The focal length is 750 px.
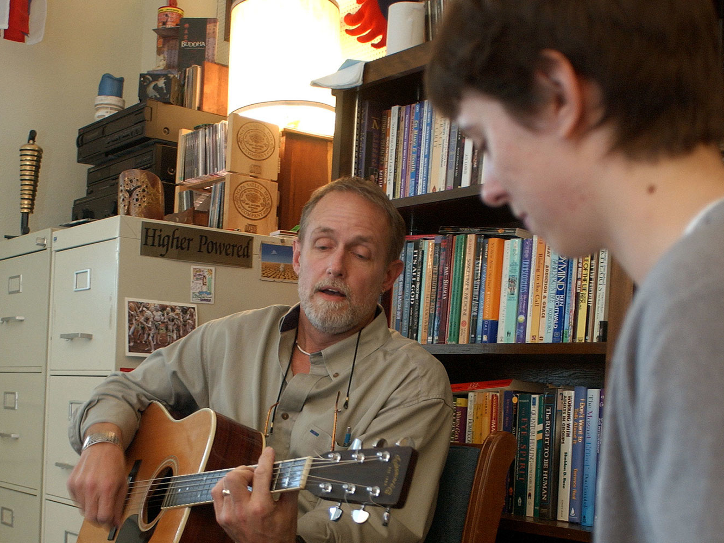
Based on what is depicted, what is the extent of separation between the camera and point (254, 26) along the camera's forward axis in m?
2.19

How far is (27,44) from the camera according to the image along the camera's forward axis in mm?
3092

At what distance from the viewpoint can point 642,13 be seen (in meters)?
0.50

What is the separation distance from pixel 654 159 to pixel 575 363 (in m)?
1.28

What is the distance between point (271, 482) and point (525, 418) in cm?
69

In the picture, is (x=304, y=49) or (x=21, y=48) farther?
(x=21, y=48)

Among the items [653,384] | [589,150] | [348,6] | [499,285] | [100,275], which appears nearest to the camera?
[653,384]

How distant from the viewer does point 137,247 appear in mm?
1948

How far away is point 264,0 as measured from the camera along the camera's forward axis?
7.13 ft

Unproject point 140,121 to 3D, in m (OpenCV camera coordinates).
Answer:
(-0.76, -0.52, 2.58)

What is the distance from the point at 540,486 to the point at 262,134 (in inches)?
52.9

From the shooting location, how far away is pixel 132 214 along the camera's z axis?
2.19m

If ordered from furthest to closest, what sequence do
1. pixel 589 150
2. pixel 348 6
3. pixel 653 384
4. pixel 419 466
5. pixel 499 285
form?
pixel 348 6
pixel 499 285
pixel 419 466
pixel 589 150
pixel 653 384

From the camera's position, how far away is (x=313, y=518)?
1.22 metres

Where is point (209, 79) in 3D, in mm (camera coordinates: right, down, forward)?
(-559, -708, 2762)

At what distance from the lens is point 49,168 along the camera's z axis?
310cm

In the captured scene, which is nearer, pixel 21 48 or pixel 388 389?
pixel 388 389

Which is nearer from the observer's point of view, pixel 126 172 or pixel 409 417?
pixel 409 417

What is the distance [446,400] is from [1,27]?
242 centimetres

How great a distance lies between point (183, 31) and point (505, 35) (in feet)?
8.50

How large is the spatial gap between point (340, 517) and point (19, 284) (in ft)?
5.45

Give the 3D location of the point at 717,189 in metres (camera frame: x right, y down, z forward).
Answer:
(0.23, -0.05, 0.49)

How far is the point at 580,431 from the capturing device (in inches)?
59.3
